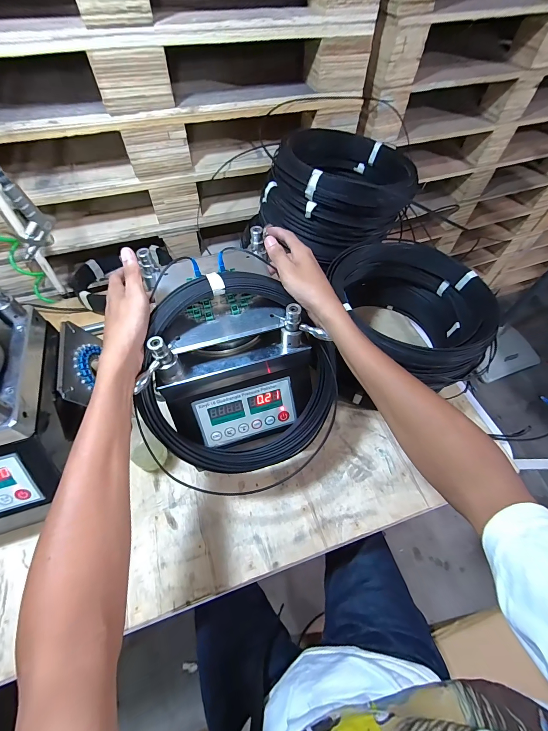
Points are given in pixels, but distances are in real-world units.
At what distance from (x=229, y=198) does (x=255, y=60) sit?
386 mm

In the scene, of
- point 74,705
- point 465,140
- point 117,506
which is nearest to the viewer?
point 74,705

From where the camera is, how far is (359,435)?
0.614 m

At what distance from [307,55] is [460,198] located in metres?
0.734

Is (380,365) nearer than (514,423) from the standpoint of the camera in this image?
Yes

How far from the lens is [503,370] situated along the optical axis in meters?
1.571

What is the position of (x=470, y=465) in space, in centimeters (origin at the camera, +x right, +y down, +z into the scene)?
(18.9, 9.6, 29.4)

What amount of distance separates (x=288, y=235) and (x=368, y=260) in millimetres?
242

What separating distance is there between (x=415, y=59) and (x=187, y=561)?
1181mm

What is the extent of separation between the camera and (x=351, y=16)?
654 millimetres

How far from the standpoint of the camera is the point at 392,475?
0.574 metres

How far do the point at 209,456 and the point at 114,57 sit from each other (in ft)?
2.503

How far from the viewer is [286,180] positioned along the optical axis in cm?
62.2

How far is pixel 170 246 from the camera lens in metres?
0.897

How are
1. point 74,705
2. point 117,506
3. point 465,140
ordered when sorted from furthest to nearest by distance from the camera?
1. point 465,140
2. point 117,506
3. point 74,705

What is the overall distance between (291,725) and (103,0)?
113.1 cm

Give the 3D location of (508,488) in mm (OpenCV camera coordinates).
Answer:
(219, 115, 286)

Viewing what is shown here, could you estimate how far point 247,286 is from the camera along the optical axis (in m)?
0.395

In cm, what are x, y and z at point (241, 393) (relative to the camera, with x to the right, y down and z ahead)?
(-4.9, 4.3, 46.3)

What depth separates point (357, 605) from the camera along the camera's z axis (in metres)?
0.526

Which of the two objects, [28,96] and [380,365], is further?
[28,96]

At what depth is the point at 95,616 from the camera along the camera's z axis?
0.791ft

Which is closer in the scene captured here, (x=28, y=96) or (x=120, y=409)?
(x=120, y=409)
